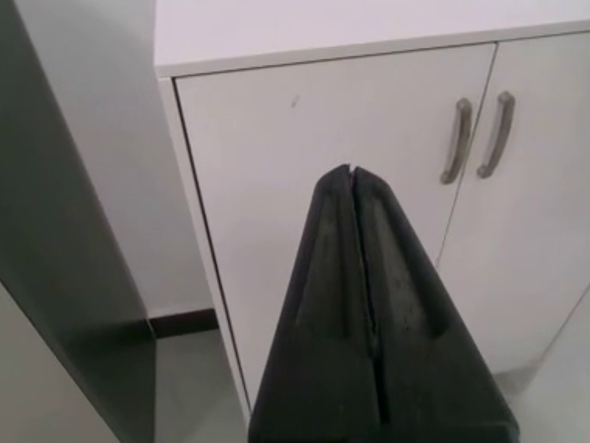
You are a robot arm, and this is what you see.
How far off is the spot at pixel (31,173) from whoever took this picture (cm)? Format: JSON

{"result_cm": 50.8}

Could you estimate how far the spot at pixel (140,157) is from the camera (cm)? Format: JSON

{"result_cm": 68.1}

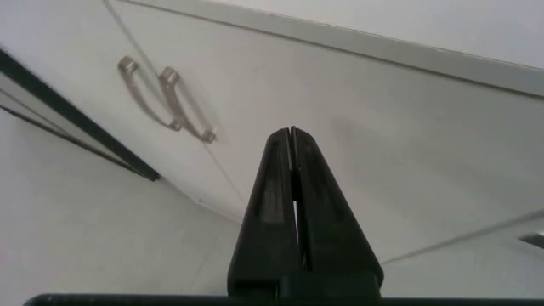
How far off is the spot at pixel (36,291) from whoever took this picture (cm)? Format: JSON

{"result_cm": 92.0}

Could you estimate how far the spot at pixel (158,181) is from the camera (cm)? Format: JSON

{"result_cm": 100.4}

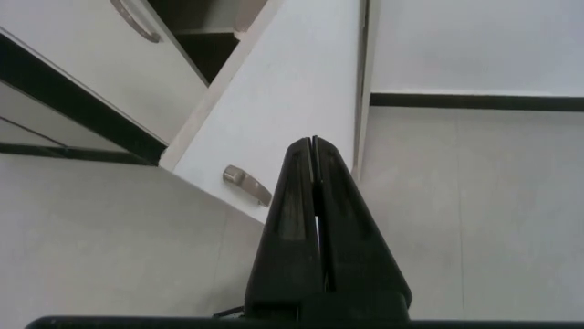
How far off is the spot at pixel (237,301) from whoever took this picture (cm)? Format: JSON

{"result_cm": 92.5}

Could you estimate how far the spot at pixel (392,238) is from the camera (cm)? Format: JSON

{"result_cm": 86.9}

